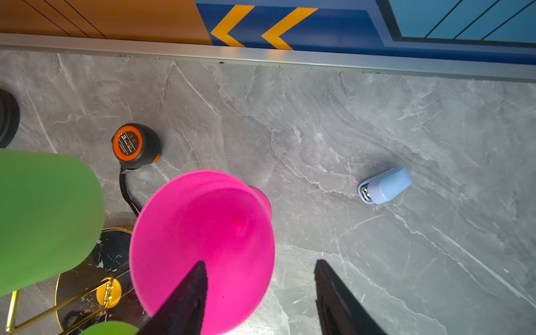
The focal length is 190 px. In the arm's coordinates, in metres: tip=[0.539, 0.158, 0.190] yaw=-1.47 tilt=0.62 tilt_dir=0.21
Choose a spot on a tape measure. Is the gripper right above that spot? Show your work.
Tape measure: at (134, 145)
Going straight down, the gripper lands at: (265, 260)
Offset right in the picture ~ -0.185 m
Offset up in the picture ~ 0.096 m
Picture right, in the arm's axes = (cos(yaw), sin(yaw)) = (cos(-1.47), sin(-1.47)) = (0.101, -0.995)
Picture up, in the arm's axes = (-sin(yaw), cos(yaw)) = (0.995, 0.101)
Move = offset right * picture right + offset up * picture up = -0.185 * (0.101, -0.995) + 0.096 * (0.995, 0.101) = (0.077, 0.194) m
Target = tip + move = (0.539, 0.158) + (0.077, 0.194) = (0.616, 0.352) m
Length of the move = sqrt(0.077**2 + 0.194**2) = 0.209 m
Lined up (within 0.02 m)? 0.209 >= 0.02, so no
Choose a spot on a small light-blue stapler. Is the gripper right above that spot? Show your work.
Small light-blue stapler: at (384, 186)
Going straight down, the gripper lands at: (265, 260)
Offset right in the picture ~ 0.133 m
Offset up in the picture ~ 0.046 m
Picture right, in the arm's axes = (cos(yaw), sin(yaw)) = (cos(-1.47), sin(-1.47)) = (0.101, -0.995)
Picture up, in the arm's axes = (-sin(yaw), cos(yaw)) = (0.995, 0.101)
Move = offset right * picture right + offset up * picture up = 0.133 * (0.101, -0.995) + 0.046 * (0.995, 0.101) = (0.059, -0.128) m
Target = tip + move = (0.539, 0.158) + (0.059, -0.128) = (0.598, 0.030) m
Length of the move = sqrt(0.059**2 + (-0.128)**2) = 0.141 m
Lined up (within 0.02 m)? 0.141 >= 0.02, so no
